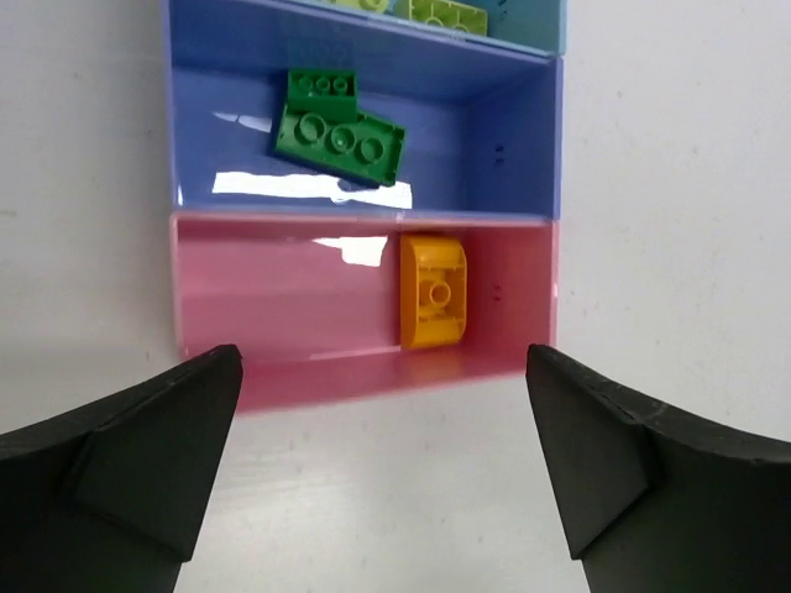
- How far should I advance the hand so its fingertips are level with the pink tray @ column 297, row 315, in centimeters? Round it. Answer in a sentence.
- Along the gripper's pointing direction, the pink tray @ column 297, row 315 lies ahead of the fingertips by 7 centimeters.
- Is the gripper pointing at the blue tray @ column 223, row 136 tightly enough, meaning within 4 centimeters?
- No.
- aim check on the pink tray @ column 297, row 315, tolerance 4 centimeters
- No.
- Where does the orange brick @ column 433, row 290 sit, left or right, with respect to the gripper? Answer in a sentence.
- Relative to the end effector, the orange brick @ column 433, row 290 falls on the right.
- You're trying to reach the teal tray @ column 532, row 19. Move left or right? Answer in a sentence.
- Horizontally, the teal tray @ column 532, row 19 is offset from the gripper to the right.
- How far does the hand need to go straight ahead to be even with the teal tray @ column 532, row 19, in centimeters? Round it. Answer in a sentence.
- The approach depth from the fingertips to the teal tray @ column 532, row 19 is about 17 centimeters.
